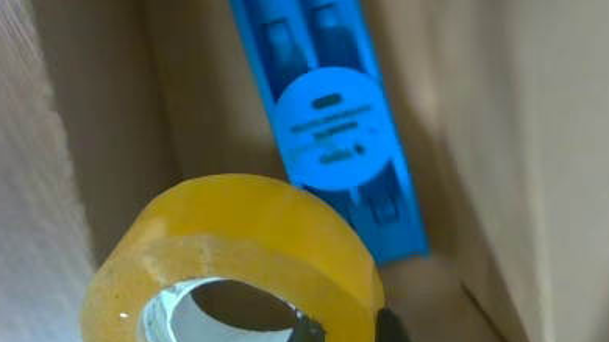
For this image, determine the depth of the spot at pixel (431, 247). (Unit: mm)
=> About 259 mm.
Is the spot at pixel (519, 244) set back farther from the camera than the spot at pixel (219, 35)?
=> No.
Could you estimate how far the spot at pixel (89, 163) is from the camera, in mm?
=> About 179 mm.
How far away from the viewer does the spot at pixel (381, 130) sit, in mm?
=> About 218 mm.
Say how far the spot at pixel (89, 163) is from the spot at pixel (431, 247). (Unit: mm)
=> About 165 mm.
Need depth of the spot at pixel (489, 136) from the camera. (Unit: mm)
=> About 183 mm.
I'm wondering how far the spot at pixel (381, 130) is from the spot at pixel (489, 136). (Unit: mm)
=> About 50 mm.
